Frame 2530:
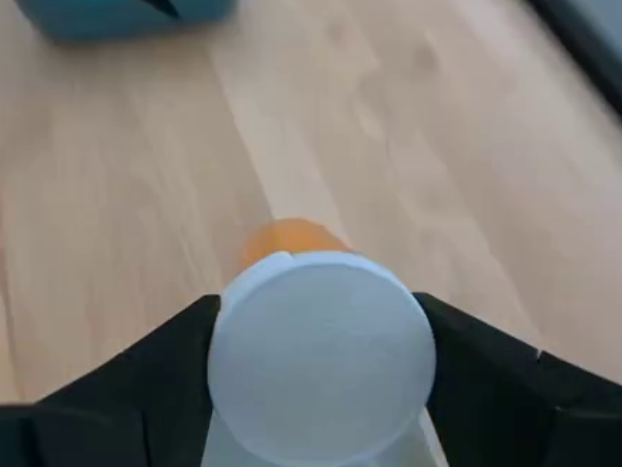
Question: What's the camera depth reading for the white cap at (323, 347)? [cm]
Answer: 8.7 centimetres

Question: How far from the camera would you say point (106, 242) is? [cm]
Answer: 30.8 centimetres

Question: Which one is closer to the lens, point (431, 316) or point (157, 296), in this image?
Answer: point (431, 316)

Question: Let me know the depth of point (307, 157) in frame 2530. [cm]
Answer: 35.5 centimetres

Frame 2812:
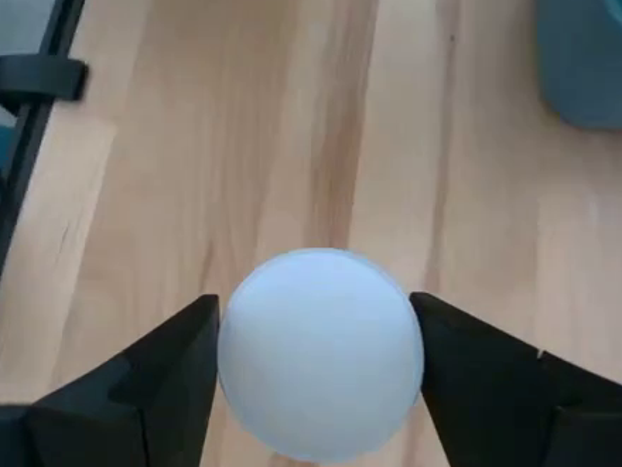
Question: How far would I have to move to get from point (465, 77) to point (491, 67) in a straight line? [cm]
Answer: 1.5 centimetres

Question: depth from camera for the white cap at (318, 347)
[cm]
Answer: 9.7 centimetres

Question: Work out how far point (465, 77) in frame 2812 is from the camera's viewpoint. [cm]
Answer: 26.3 centimetres

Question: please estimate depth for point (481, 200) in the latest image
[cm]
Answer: 24.6 centimetres

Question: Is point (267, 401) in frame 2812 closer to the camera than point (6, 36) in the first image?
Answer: yep

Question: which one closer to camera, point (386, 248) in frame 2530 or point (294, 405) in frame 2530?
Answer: point (294, 405) in frame 2530

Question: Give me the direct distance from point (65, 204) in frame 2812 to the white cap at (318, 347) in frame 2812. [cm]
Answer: 20.8 centimetres

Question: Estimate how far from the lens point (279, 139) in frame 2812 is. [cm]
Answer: 25.4 centimetres

